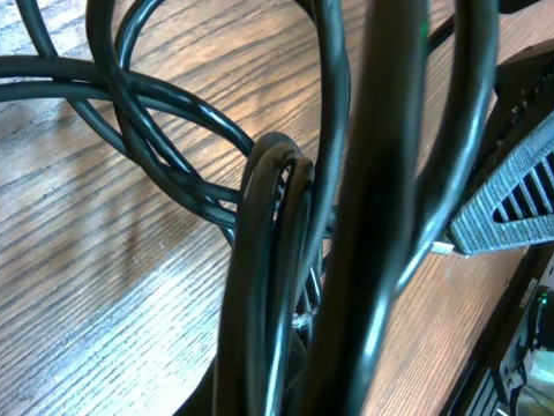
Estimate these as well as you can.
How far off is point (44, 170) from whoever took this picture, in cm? 13.7
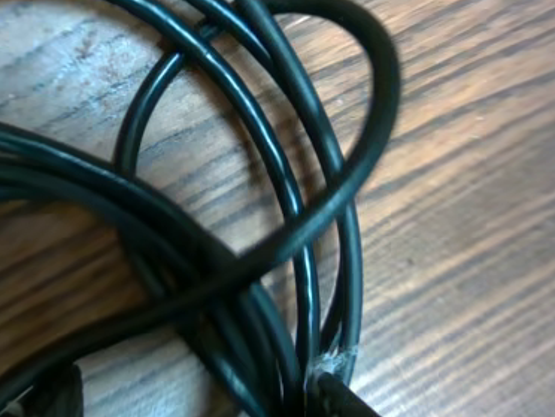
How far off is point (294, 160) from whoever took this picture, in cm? 11.7
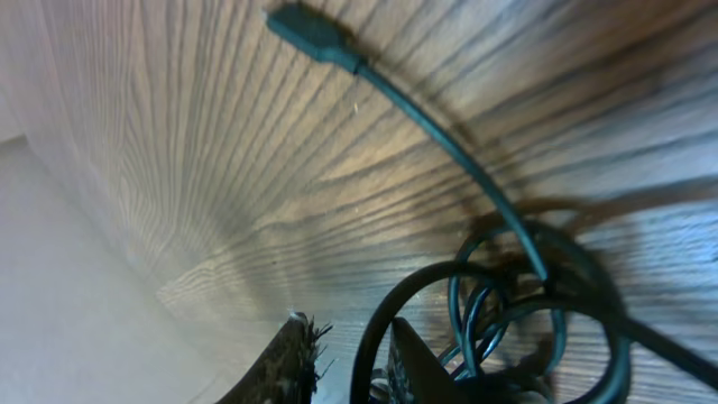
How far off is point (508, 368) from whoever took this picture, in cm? 14.8
